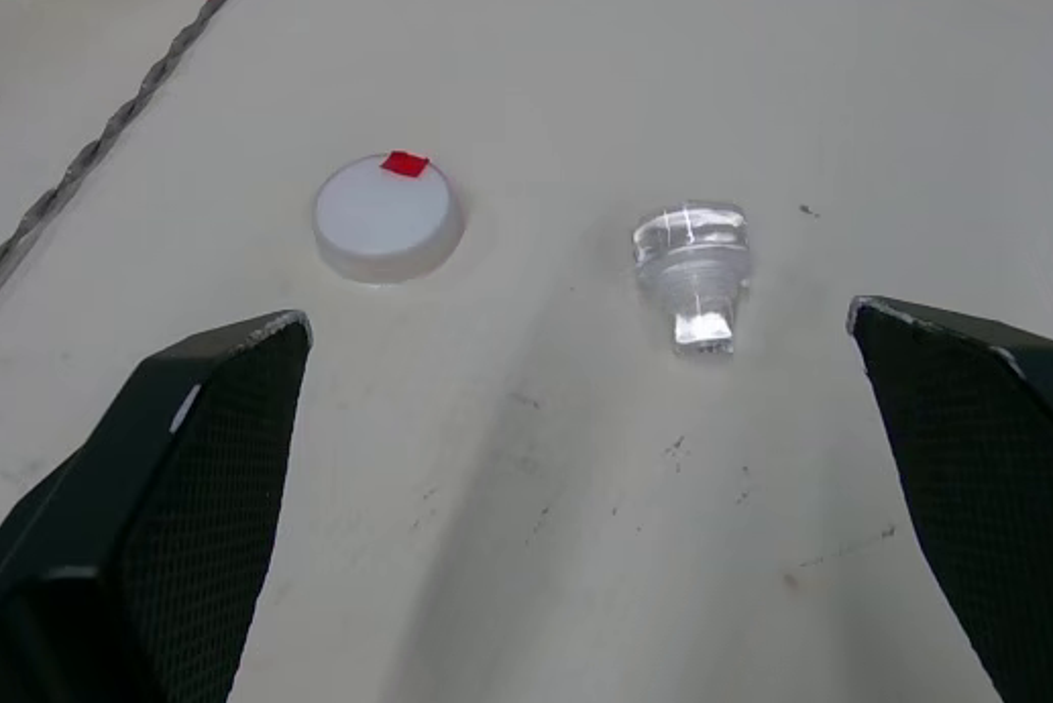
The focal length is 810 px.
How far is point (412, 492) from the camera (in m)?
0.168
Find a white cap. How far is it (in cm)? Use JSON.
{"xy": [388, 214], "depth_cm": 20.9}
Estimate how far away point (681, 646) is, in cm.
14.5
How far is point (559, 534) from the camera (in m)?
0.161
